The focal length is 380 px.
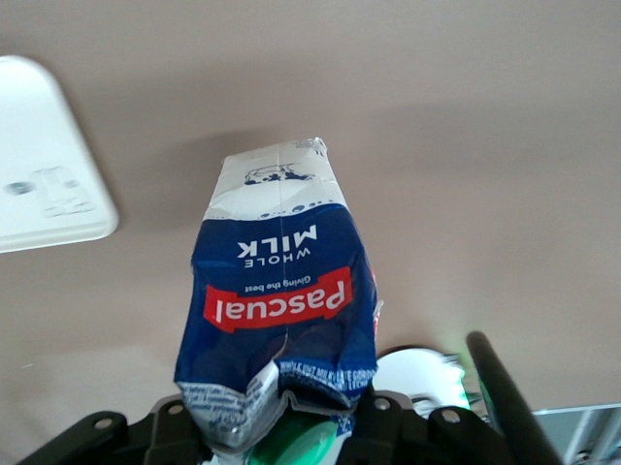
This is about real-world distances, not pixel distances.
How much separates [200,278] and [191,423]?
51mm

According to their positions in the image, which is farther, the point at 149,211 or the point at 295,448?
the point at 149,211

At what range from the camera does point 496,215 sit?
19.76 inches

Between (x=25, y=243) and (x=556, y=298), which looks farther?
(x=556, y=298)

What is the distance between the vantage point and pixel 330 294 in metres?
0.127

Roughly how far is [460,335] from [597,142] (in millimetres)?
345

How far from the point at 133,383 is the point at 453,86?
2.267 ft

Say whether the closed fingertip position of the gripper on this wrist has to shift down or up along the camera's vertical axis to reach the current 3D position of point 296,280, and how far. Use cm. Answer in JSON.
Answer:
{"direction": "up", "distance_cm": 4.3}

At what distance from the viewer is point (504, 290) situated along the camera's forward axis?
57.5cm

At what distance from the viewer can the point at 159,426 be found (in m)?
0.105

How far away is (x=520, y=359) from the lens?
2.178ft

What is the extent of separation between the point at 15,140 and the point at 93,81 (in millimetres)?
121

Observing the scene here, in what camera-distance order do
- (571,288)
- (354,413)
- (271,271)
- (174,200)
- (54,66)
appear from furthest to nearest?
1. (571,288)
2. (174,200)
3. (54,66)
4. (271,271)
5. (354,413)

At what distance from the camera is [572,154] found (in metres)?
0.458

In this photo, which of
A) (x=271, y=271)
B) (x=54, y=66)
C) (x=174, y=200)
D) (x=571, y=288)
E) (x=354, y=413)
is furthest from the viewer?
(x=571, y=288)

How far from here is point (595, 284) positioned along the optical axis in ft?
1.885

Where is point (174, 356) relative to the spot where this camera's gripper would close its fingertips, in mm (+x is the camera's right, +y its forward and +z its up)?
(-224, 468, -149)

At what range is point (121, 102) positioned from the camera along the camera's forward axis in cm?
40.8

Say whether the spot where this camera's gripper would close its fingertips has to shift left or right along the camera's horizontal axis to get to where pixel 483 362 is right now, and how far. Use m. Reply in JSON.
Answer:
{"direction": "right", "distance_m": 0.123}

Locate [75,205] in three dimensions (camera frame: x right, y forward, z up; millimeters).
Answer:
(-298, 467, 35)

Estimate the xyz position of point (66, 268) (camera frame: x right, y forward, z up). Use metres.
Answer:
(-0.348, 0.526, -0.049)

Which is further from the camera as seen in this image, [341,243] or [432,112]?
[432,112]

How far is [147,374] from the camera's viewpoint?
0.655 m

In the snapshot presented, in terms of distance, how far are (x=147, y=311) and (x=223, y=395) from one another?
0.529 metres

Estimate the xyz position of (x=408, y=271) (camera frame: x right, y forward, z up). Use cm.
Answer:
(14.0, 54.9, -5.5)

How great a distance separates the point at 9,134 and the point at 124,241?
174 mm

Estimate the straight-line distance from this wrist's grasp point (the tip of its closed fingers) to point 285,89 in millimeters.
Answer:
327
